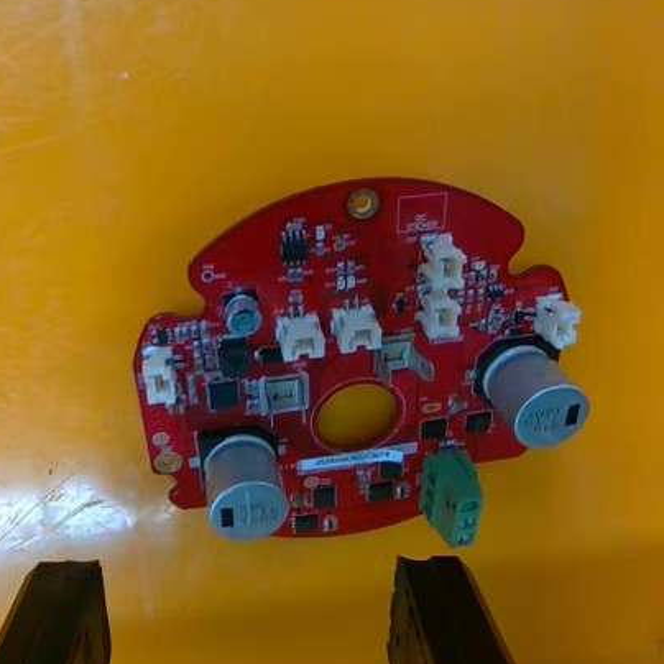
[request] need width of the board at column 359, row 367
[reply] 0.086m.
